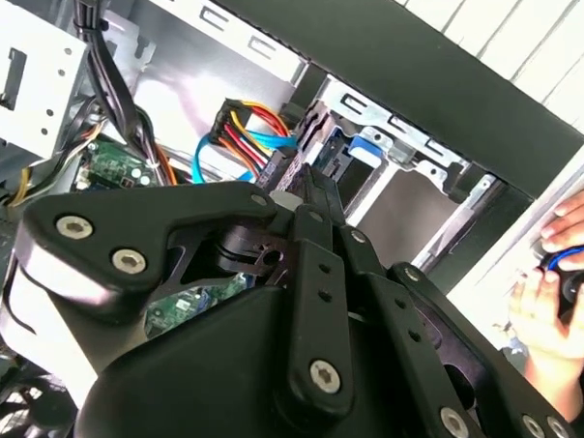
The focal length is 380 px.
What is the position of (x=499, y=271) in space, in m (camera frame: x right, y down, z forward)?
(0.229, 0.058, 0.425)

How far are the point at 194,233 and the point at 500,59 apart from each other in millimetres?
338

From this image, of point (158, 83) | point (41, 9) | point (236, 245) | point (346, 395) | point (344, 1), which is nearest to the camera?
point (346, 395)

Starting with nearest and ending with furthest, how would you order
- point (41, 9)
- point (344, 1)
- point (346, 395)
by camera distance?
point (346, 395) < point (344, 1) < point (41, 9)

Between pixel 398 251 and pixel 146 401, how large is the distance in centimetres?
23.9

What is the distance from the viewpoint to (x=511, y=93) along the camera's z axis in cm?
16.7

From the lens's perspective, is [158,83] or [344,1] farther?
[158,83]

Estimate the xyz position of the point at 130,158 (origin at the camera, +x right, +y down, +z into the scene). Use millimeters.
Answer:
(-144, -54, 336)

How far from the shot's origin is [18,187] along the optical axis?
325 millimetres

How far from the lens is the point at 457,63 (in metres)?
0.16

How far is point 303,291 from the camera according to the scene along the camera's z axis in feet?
0.27

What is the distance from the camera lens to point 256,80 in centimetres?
32.4

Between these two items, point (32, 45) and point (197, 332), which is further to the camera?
point (32, 45)

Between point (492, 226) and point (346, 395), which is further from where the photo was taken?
point (492, 226)

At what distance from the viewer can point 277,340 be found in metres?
0.07

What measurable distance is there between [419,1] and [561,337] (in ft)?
1.18

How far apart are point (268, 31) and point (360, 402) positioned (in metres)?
0.14

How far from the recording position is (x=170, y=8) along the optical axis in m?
0.15

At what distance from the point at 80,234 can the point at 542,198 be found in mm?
433

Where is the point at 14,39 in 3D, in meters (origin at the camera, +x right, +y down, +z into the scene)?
(-0.119, -0.077, 0.160)

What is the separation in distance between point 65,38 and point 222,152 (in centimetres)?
19.3

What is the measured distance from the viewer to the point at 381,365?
8.3 centimetres

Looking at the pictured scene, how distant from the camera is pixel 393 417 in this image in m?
0.07
